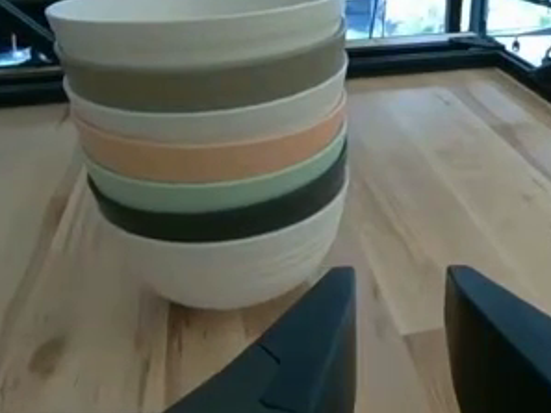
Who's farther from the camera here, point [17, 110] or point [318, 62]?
Point [17, 110] is the farther one.

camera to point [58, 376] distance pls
Roughly 13.7 inches.

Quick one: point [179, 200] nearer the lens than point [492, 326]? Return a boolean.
false

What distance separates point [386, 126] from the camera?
Roughly 24.5 inches from the viewpoint.

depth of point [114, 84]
I'd say 10.9 inches.

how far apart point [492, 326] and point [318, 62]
Approximately 9.1 inches.

